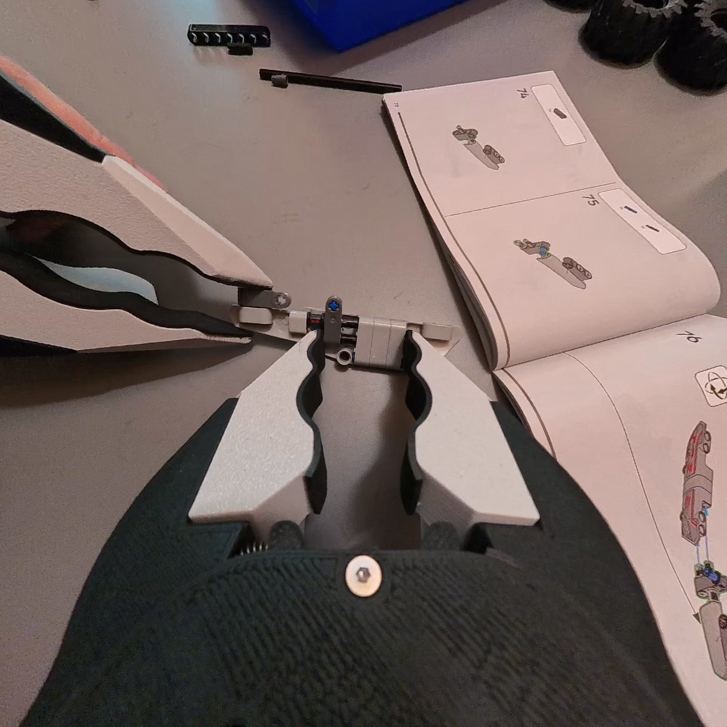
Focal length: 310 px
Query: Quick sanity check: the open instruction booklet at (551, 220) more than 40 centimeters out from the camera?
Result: nope
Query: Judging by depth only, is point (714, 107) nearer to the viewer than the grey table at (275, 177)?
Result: nope
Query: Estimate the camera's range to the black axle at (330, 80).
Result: ~20.3 centimeters
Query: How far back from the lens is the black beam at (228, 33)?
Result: ~20.7 centimeters
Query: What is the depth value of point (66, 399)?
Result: ~14.3 centimeters
